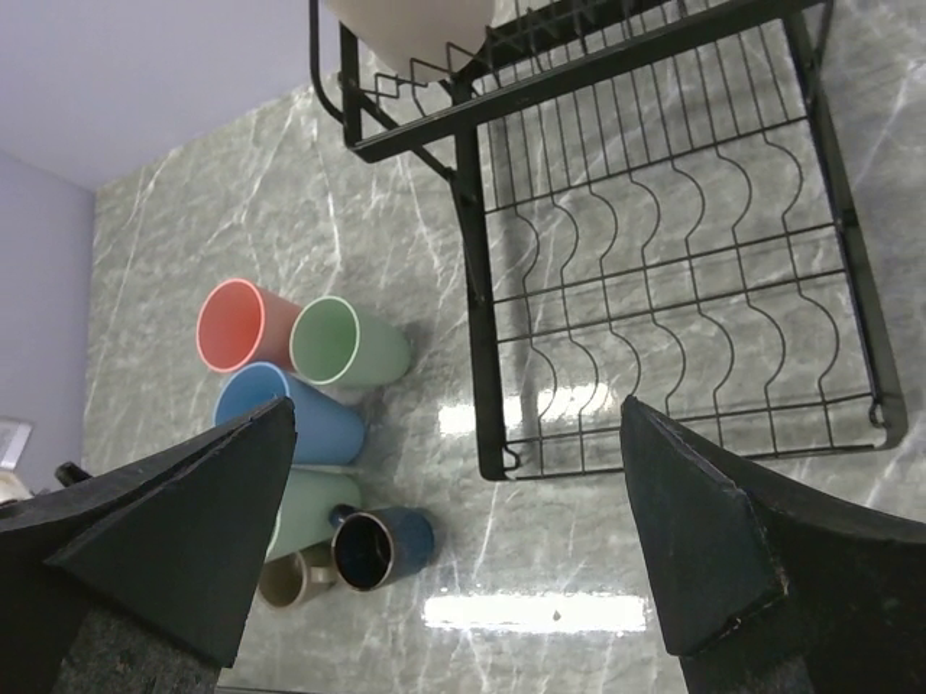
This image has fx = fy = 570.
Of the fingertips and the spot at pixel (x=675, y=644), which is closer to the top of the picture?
The fingertips.

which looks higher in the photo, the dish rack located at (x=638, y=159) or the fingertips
The dish rack located at (x=638, y=159).

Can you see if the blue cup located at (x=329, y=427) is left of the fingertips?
Yes.

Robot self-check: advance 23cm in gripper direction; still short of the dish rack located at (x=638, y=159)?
Yes.

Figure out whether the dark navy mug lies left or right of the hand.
left

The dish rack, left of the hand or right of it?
right

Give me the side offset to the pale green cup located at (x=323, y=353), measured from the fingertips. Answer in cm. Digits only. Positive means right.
-13.8

